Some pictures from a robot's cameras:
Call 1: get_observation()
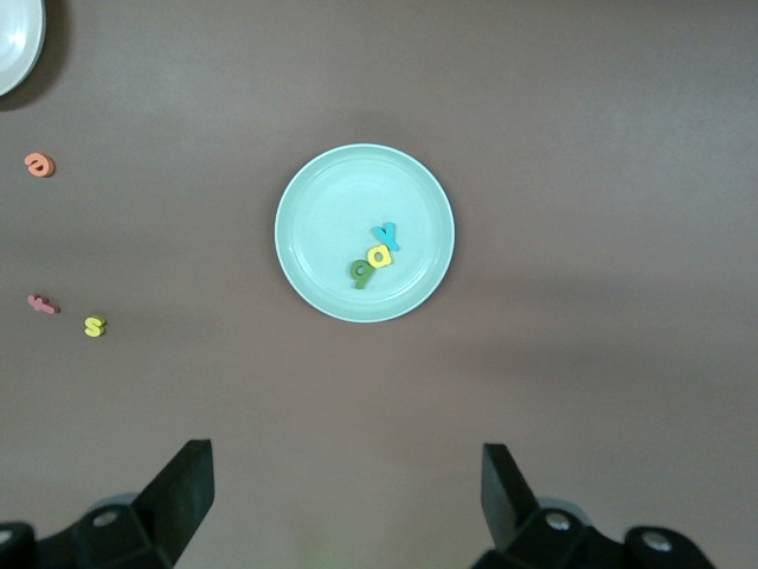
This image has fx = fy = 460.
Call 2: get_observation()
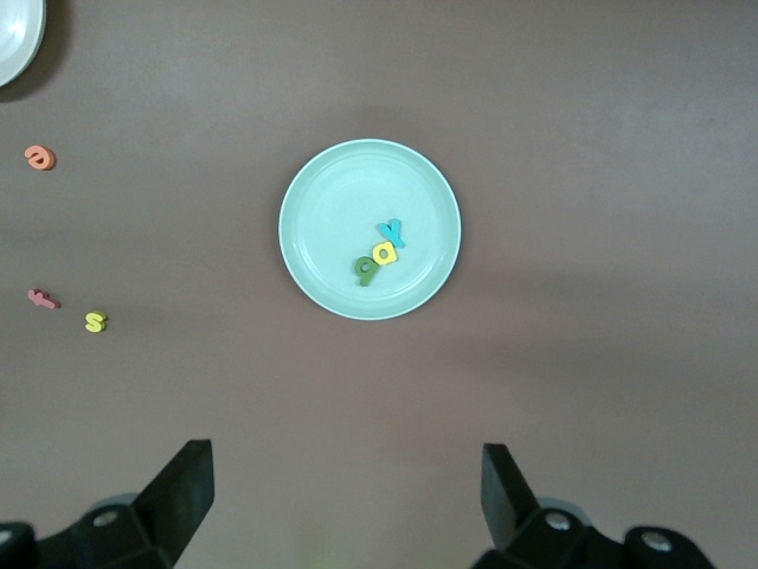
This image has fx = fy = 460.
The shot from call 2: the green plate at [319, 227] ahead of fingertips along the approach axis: 36.8 centimeters
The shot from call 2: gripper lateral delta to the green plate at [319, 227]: 5.7 centimeters to the left
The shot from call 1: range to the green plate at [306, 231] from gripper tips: 38.8 centimeters
